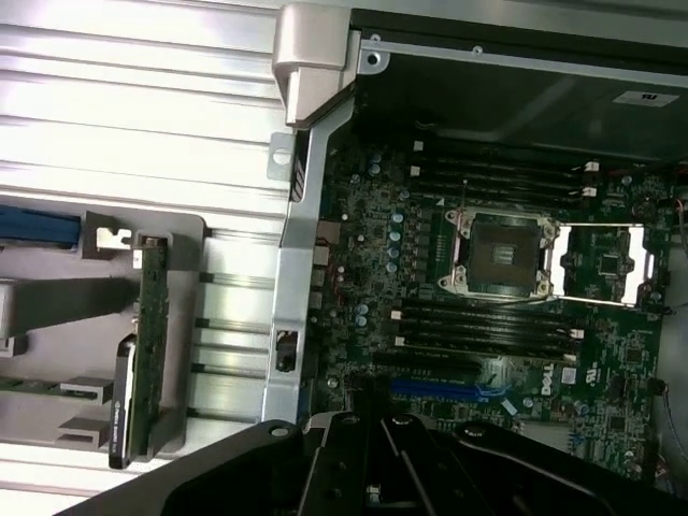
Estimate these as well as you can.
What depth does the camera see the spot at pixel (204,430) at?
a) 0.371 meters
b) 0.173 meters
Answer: a
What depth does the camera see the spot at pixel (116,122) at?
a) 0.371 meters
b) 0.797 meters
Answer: a
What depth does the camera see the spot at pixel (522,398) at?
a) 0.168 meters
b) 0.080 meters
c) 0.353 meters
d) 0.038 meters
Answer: c
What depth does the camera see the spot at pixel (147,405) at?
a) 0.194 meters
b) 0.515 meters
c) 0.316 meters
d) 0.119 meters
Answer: c
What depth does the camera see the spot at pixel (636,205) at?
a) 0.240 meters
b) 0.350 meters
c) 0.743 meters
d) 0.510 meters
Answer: b
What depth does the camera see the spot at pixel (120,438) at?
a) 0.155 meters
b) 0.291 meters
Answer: b
